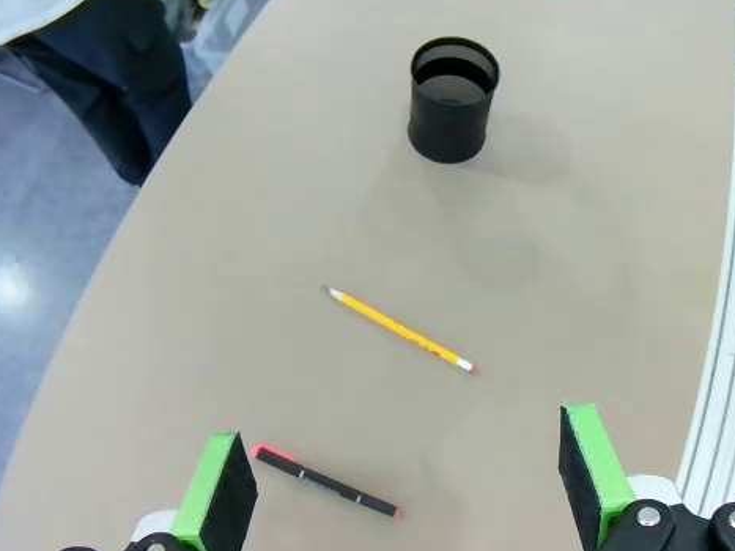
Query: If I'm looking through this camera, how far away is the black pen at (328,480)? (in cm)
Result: 46.0 cm
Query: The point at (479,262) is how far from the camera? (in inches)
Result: 21.0 in
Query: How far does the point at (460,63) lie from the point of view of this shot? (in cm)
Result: 53.0 cm
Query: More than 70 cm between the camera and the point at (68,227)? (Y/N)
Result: Y
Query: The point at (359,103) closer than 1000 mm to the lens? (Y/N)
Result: Y
